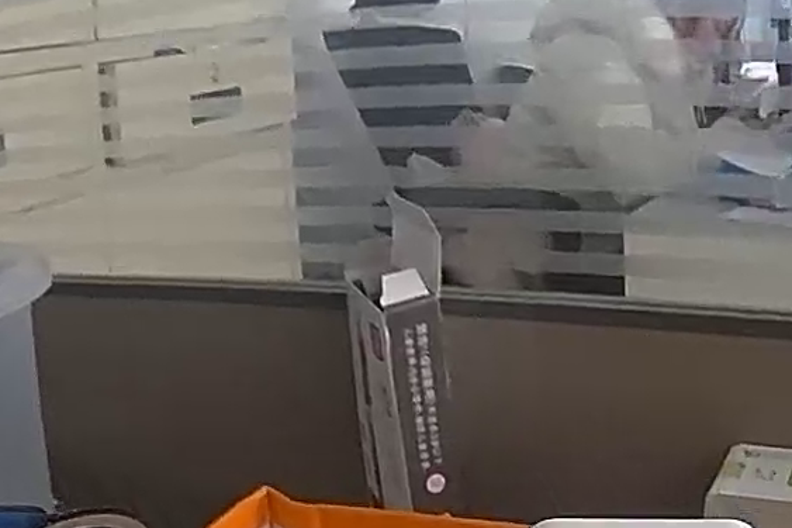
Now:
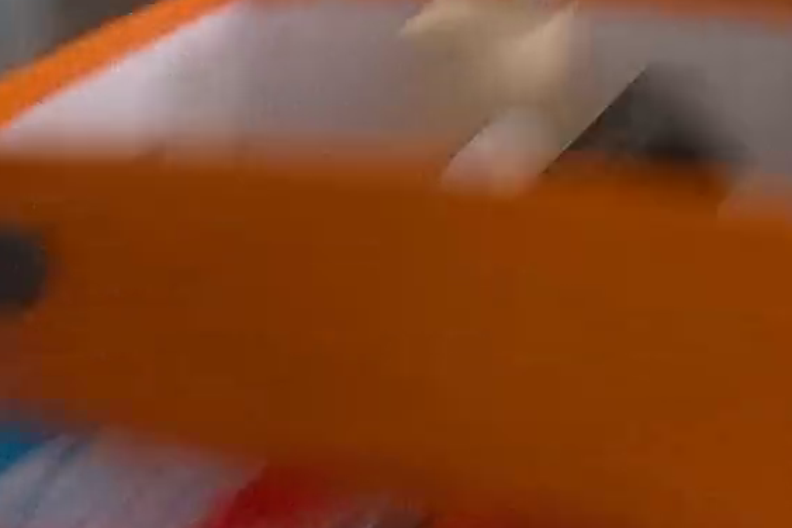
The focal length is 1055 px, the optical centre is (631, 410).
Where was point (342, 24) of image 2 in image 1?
out of view
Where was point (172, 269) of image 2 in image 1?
out of view
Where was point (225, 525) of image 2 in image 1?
out of view
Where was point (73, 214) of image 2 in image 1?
out of view
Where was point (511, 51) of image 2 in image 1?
out of view
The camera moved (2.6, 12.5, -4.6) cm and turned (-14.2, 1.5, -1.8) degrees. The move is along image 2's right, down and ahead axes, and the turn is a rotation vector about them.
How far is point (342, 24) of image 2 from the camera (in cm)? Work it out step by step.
Same point in image 1: out of view, so can't triangulate
Estimated depth ≈ 40.5 cm
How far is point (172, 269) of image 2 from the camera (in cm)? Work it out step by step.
Same point in image 1: out of view, so can't triangulate
Estimated depth ≈ 24.9 cm
